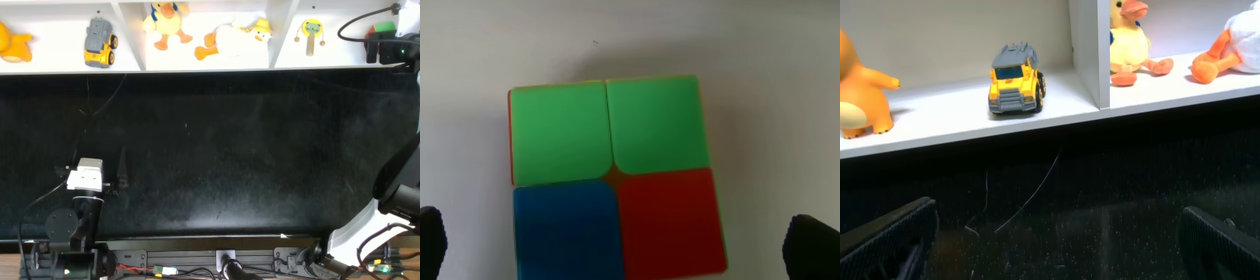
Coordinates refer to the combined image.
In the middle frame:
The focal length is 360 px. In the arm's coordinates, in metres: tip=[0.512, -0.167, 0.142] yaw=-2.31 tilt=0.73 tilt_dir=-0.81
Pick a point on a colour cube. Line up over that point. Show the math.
Colour cube: at (616, 180)
Where the gripper would land: (616, 217)
Gap right in the picture ≈ 0.000 m
Gap up in the picture ≈ 0.011 m
Picture right, in the arm's axes = (cos(yaw), sin(yaw)) = (cos(-2.31), sin(-2.31)) = (-0.674, -0.739)
Picture up, in the arm's axes = (-sin(yaw), cos(yaw)) = (0.739, -0.674)
Move = gap right × picture right + gap up × picture up = 0.000 × (-0.674, -0.739) + 0.011 × (0.739, -0.674) = (0.008, -0.007) m
Goal = tip + move = (0.512, -0.167) + (0.008, -0.007) = (0.520, -0.174) m
Distance to move = √(0.008² + (-0.007)²) = 0.011 m
Already lined up (within 0.02 m)? 0.011 < 0.02, so yes
